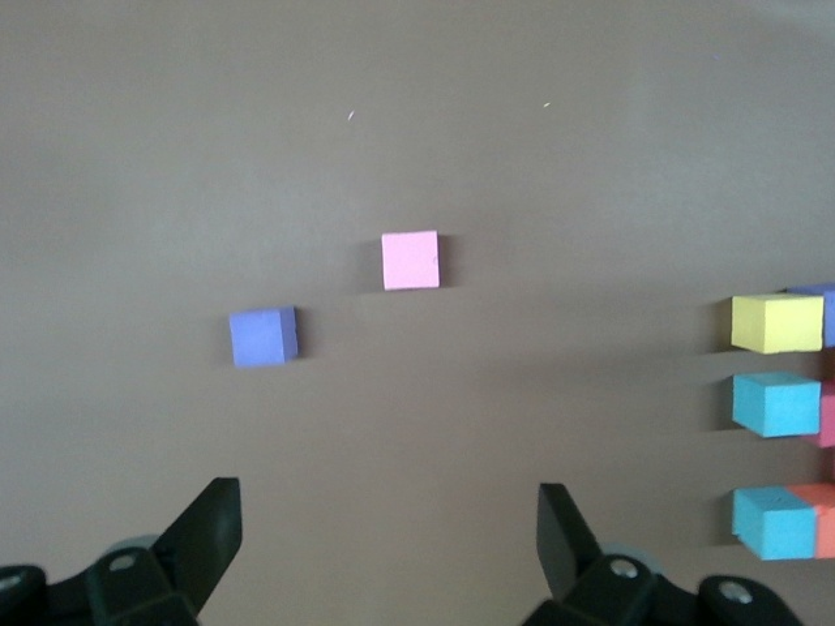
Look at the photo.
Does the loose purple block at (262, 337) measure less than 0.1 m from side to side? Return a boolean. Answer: True
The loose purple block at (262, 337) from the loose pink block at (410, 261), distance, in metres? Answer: Approximately 0.186 m.
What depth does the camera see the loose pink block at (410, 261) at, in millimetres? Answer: Its depth is about 547 mm.
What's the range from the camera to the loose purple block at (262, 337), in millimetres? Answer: The camera is 565 mm from the loose purple block at (262, 337).
